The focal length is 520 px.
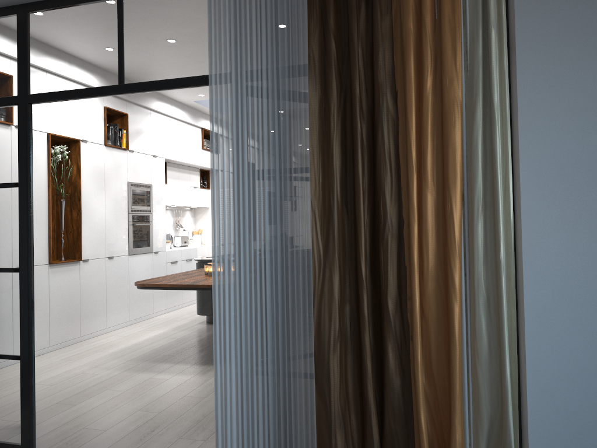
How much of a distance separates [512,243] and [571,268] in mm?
260

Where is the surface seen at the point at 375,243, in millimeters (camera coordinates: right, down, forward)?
(328, 140, 2196)

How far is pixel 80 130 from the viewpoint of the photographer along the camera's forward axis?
244 inches

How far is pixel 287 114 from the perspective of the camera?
237 cm

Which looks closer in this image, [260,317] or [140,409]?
[260,317]

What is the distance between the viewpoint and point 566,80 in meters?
2.09

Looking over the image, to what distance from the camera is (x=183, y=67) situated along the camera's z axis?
2.82m

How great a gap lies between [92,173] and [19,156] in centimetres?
339

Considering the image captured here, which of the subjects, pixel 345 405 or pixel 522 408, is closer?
pixel 345 405

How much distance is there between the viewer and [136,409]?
3.80 m

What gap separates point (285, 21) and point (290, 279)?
3.90 ft

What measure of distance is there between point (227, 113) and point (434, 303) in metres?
1.28

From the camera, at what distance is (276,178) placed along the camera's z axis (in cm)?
241

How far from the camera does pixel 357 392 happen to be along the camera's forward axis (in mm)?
2168

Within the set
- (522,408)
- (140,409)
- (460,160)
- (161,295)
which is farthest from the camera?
(161,295)

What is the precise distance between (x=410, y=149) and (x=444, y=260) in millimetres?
475

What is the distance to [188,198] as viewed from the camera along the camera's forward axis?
9.18 m

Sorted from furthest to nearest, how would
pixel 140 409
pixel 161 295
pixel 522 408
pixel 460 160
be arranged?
pixel 161 295
pixel 140 409
pixel 522 408
pixel 460 160

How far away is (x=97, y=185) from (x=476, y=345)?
550cm

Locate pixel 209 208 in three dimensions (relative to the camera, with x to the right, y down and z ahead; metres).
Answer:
(-1.73, -0.04, 9.99)

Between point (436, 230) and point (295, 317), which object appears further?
point (295, 317)

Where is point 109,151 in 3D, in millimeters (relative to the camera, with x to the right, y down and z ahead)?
(-2456, -759, 6708)

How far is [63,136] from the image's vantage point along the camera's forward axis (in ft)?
19.3
